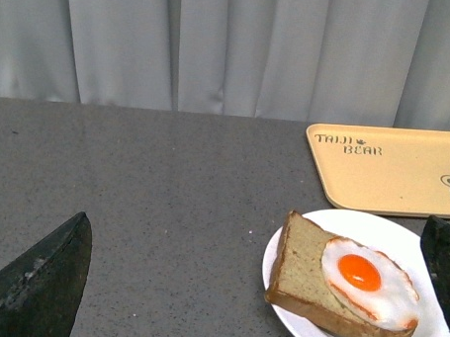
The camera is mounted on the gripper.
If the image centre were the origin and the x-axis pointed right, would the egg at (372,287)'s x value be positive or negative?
positive
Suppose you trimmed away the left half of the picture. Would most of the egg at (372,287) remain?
yes
